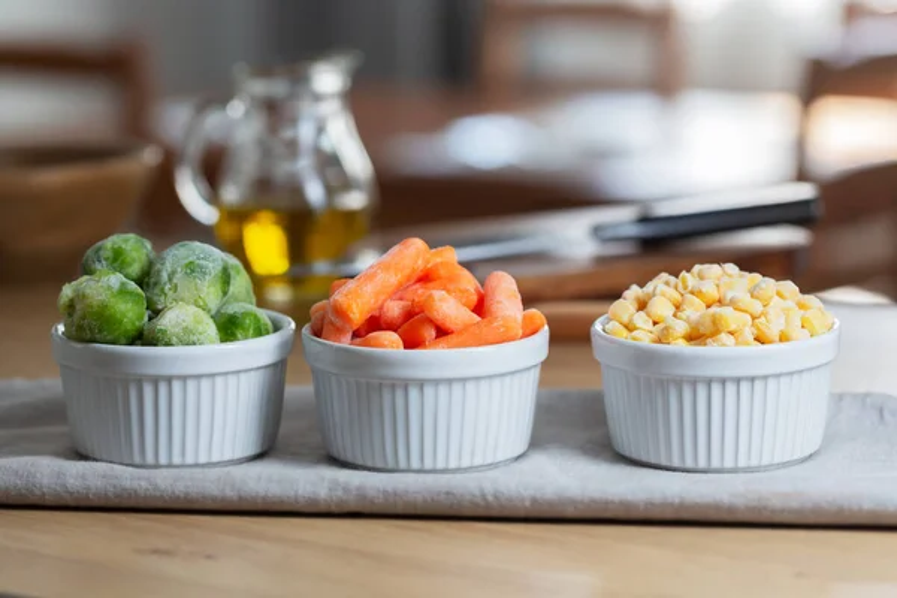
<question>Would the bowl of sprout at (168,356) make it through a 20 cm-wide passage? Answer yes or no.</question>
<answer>Yes.</answer>
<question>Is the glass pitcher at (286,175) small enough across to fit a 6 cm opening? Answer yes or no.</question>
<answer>No.</answer>
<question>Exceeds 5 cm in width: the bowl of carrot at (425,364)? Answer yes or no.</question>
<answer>Yes.</answer>
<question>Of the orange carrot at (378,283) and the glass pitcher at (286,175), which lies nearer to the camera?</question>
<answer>The orange carrot is closer to the camera.</answer>
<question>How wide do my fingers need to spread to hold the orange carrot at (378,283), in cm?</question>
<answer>Maybe 1.3 cm.</answer>
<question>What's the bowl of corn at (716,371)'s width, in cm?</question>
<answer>Looks like 8.3 cm.</answer>
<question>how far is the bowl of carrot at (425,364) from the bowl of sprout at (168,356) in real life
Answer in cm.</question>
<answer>They're about 9.6 cm apart.</answer>
